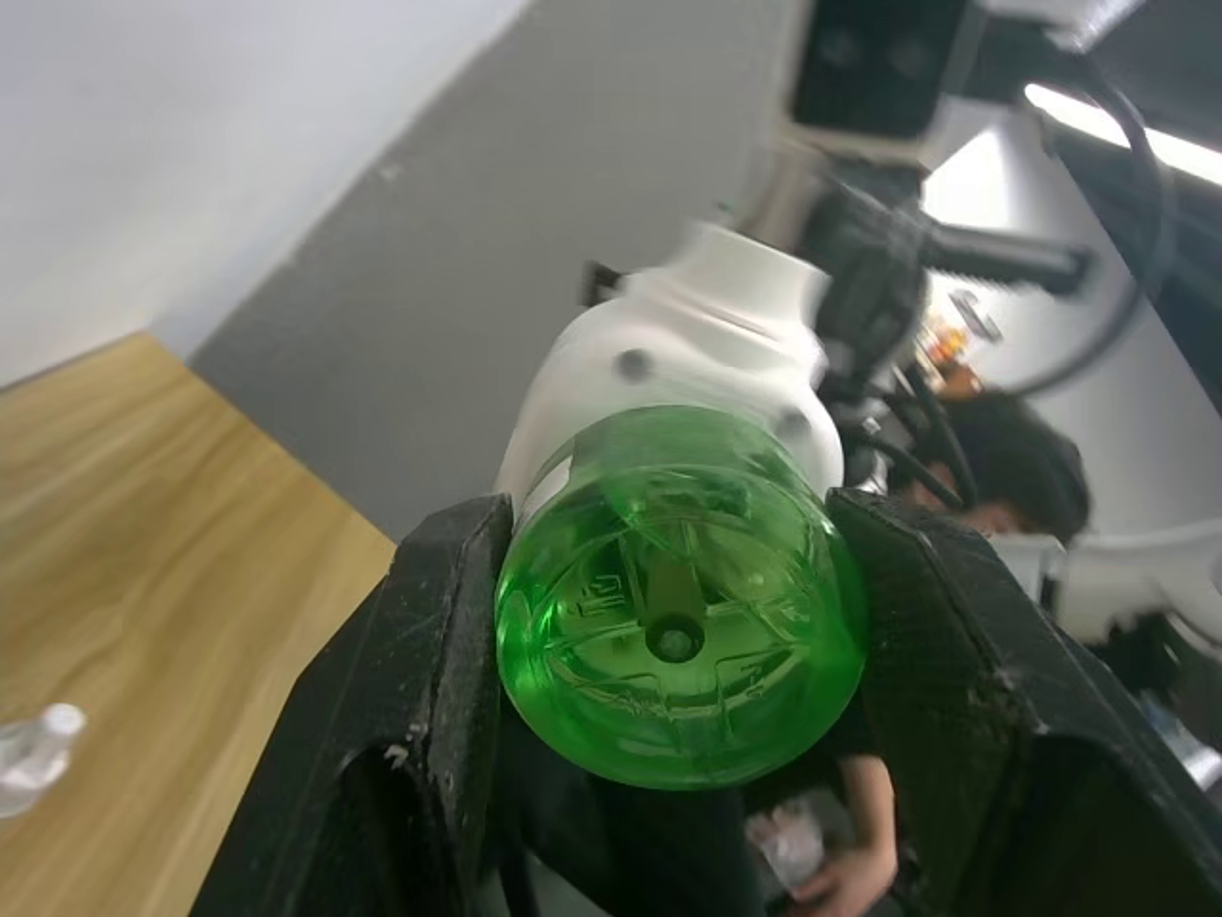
Grasp planning: width of the translucent green liquid bottle, in centimetres? Round it. -> about 4cm
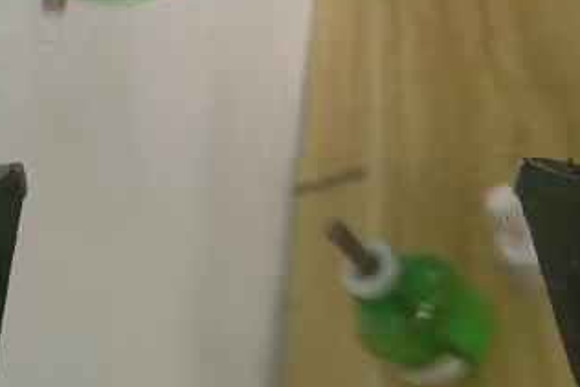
Grasp planning: width of the green bottle at (424,321), in centimetres? Round it. -> about 4cm
